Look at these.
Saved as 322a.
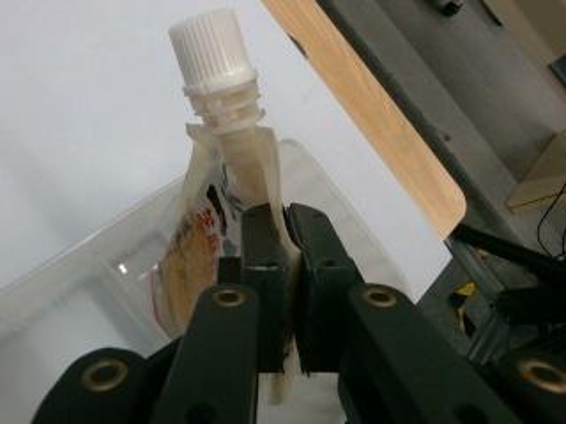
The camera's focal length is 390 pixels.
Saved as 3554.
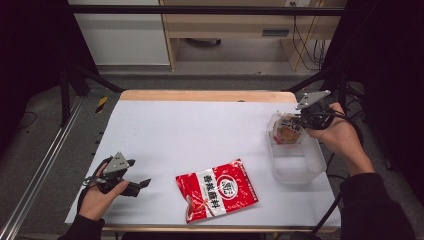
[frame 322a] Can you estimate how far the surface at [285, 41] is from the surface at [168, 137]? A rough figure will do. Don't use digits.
Sixteen centimetres.
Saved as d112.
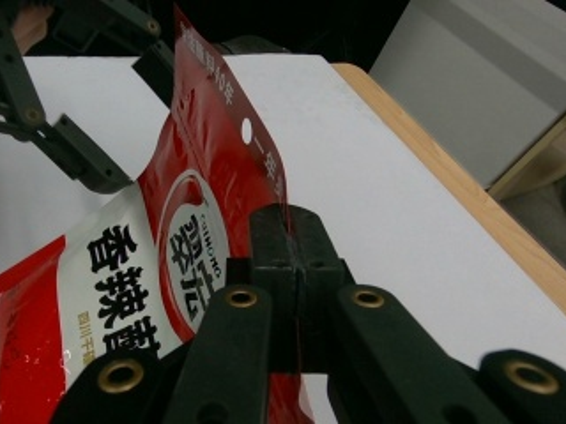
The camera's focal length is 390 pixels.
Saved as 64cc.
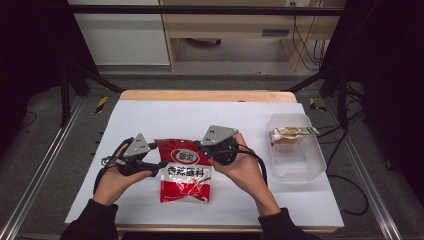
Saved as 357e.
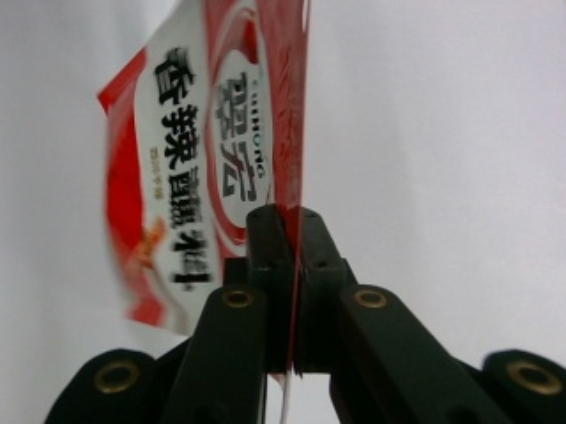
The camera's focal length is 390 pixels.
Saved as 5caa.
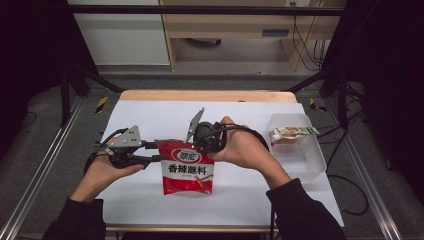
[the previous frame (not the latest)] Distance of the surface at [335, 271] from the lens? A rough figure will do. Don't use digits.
Eight centimetres.
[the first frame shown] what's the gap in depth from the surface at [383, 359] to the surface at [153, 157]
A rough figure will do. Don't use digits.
Twenty-one centimetres.
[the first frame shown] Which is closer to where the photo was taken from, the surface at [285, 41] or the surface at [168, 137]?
The surface at [168, 137].
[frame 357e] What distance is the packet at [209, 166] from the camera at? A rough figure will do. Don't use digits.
Sixteen centimetres.
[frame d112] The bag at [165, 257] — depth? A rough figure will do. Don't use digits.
Seventeen centimetres.
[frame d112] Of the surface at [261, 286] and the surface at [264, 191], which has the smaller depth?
The surface at [261, 286].
